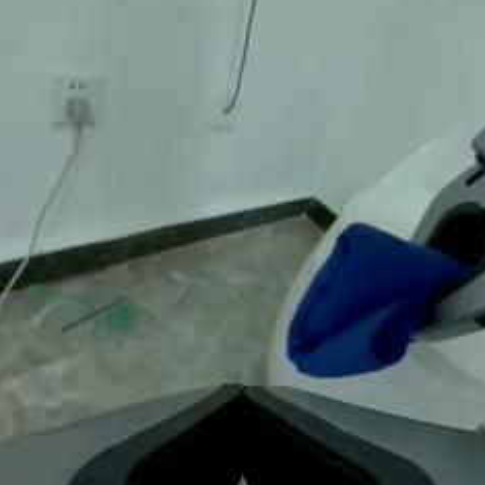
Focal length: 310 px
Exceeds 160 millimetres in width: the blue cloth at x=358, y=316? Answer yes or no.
no

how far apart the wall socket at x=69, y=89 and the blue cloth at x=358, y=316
532 millimetres

